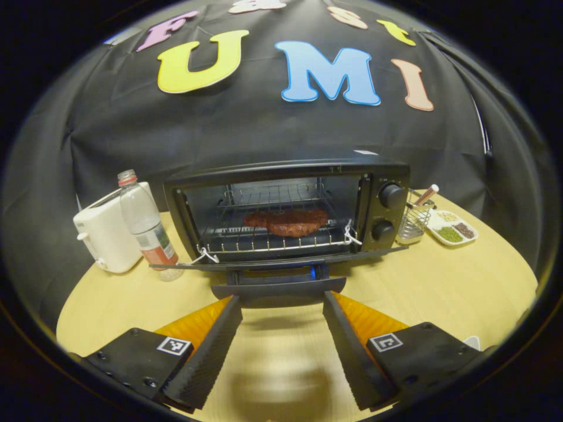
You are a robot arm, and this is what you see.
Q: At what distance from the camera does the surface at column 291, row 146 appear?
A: 57.7 cm.
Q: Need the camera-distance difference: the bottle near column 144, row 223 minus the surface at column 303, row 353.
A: 7.9 cm.
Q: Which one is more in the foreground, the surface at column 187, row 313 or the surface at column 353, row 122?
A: The surface at column 187, row 313.
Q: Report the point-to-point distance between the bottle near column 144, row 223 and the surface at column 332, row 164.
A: 30.3 cm.
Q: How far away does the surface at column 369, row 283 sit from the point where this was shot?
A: 26.8 cm.
